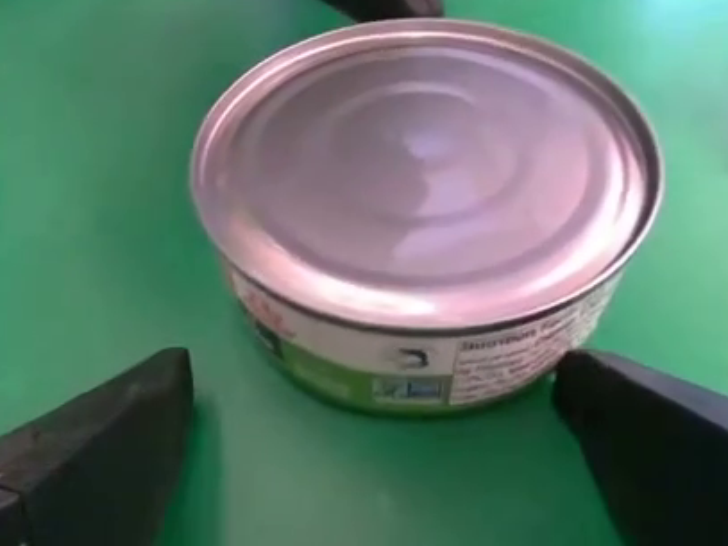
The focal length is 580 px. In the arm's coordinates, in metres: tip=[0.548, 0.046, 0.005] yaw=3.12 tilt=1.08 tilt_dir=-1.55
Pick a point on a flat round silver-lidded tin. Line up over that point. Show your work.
Flat round silver-lidded tin: at (426, 199)
Spot straight below the gripper: (383, 371)
Gap right in the image ≈ 0.008 m
Gap up in the image ≈ 0.012 m
Image right, in the arm's axes = (cos(yaw), sin(yaw)) = (cos(3.12), sin(3.12)) = (-1.000, 0.022)
Image up, in the arm's axes = (-sin(yaw), cos(yaw)) = (-0.022, -1.000)
Move = gap right × image right + gap up × image up = 0.008 × (-1.000, 0.022) + 0.012 × (-0.022, -1.000) = (-0.008, -0.012) m
New position = tip + move = (0.548, 0.046) + (-0.008, -0.012) = (0.540, 0.034) m
Length of the move = √((-0.008)² + (-0.012)²) = 0.014 m
Lined up to begin with (within 0.02 m)? 0.014 < 0.02, so yes
